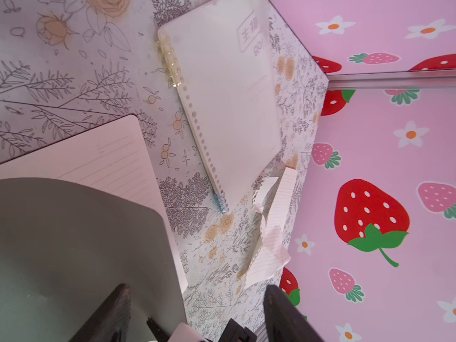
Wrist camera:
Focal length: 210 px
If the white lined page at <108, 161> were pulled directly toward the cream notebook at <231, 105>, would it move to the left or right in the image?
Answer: Right.
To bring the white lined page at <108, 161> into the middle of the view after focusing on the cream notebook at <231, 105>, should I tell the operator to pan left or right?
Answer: Left.
